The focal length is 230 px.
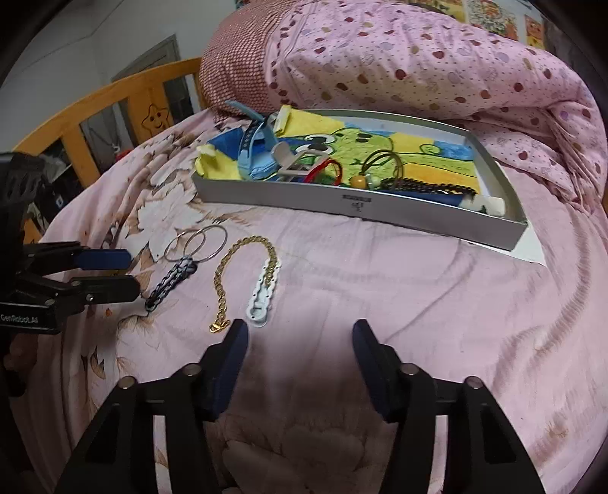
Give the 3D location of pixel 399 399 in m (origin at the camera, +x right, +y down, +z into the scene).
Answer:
(0.033, 0.045, 0.064)

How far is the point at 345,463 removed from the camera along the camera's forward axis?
0.274 feet

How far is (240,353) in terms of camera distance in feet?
0.339

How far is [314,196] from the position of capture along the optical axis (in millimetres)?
194

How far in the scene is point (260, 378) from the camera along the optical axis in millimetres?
120

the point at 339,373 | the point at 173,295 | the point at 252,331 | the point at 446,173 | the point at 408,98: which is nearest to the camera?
the point at 339,373

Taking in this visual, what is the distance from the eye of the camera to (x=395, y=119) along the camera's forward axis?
1.011ft

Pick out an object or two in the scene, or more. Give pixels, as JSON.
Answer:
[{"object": "black beaded bracelet", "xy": [426, 186]}, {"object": "light blue watch strap", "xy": [258, 152]}]

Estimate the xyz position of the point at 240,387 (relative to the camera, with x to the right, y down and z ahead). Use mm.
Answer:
(-34, 70, 117)

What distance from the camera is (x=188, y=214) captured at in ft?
0.770

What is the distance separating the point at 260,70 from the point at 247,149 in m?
0.267

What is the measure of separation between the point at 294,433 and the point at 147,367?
0.334 feet

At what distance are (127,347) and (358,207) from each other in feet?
0.700

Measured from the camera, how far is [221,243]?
195 mm

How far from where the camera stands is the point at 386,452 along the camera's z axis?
3.30 inches

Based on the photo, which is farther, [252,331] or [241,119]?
[241,119]

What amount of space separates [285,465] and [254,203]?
0.219 meters

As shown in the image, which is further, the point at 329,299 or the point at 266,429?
the point at 329,299
